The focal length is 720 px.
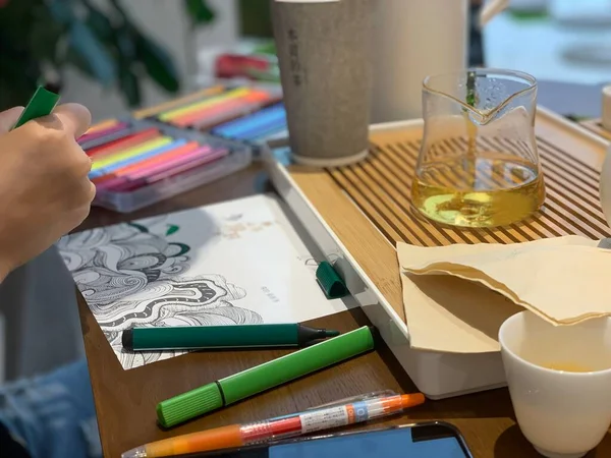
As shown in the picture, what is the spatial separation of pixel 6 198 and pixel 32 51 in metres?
0.83

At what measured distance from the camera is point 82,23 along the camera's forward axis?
4.15 feet

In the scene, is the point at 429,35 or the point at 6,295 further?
the point at 6,295

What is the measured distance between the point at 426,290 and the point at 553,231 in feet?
0.43

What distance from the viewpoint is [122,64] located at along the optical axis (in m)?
1.34

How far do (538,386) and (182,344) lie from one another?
0.24m

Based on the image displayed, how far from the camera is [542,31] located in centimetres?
165

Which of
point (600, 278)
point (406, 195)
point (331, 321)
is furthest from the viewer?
point (406, 195)

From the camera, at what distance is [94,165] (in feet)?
2.48

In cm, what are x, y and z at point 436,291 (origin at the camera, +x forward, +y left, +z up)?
(46, -8, -4)

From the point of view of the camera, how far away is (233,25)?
1.93 meters

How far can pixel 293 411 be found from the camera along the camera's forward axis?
1.39 ft

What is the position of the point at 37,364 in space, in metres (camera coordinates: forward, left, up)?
(1.41, 0.52, -0.27)

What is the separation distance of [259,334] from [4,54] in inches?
38.0

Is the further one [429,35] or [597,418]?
[429,35]

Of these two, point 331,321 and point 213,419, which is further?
point 331,321

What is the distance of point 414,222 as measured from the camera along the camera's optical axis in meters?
0.57

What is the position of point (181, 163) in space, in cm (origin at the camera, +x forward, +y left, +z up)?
(77, 13, 7)

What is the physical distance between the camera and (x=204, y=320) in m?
0.51

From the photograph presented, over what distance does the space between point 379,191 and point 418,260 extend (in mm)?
148

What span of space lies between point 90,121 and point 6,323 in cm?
109

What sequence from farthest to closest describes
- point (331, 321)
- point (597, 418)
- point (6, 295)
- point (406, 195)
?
1. point (6, 295)
2. point (406, 195)
3. point (331, 321)
4. point (597, 418)

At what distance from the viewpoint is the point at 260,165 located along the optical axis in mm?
809
